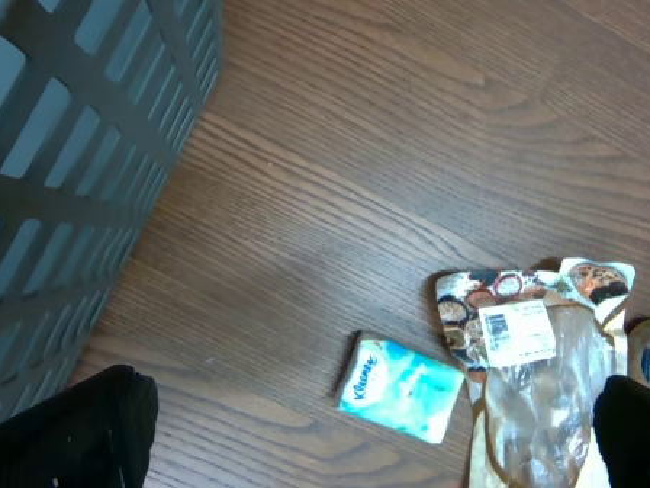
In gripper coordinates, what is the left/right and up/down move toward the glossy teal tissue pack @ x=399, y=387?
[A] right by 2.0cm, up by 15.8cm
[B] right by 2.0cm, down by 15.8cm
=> B
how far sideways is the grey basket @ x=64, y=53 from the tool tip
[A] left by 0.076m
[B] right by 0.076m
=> A
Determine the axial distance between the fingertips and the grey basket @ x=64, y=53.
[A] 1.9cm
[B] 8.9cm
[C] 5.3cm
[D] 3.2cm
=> C
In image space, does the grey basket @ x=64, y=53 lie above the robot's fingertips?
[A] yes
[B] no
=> A
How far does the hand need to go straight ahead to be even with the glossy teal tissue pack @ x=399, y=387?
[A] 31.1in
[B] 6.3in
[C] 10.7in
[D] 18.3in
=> B
